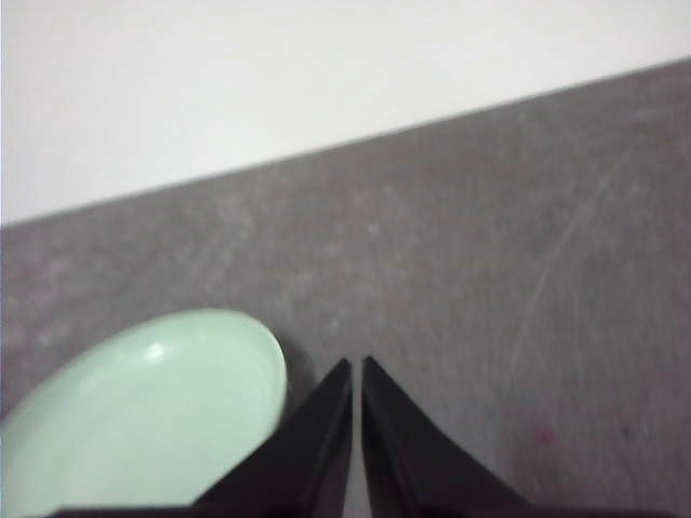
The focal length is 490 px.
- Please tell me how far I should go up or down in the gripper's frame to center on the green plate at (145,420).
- down 15 cm
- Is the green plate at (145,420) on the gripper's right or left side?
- left
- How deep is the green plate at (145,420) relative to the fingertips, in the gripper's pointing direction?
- 16 cm
